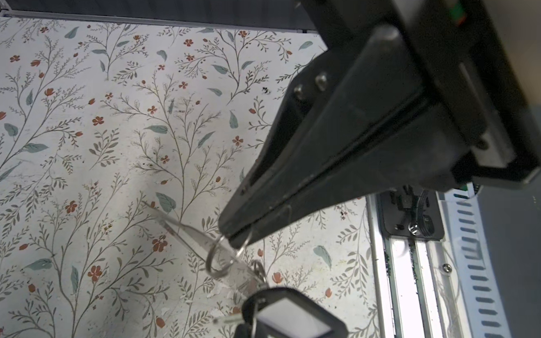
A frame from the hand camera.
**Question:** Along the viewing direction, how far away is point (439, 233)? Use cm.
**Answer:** 34.0 cm

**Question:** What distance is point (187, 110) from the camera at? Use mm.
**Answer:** 412 mm

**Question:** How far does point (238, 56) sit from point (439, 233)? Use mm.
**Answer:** 378 mm

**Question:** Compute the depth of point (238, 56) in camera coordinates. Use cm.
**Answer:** 47.2 cm

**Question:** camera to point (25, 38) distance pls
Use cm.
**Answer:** 46.4 cm

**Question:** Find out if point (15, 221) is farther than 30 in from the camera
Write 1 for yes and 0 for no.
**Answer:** 0

